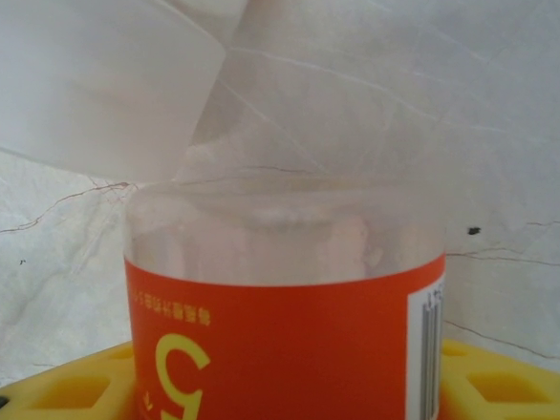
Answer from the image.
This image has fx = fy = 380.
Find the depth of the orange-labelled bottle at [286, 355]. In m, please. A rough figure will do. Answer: around 0.05 m
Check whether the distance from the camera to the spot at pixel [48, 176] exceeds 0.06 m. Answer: yes
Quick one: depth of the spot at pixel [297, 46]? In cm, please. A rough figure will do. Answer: around 10 cm
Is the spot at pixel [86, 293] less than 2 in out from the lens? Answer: no
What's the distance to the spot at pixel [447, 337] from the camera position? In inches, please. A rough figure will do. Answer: around 4 in
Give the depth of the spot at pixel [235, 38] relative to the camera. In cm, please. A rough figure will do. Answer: around 10 cm
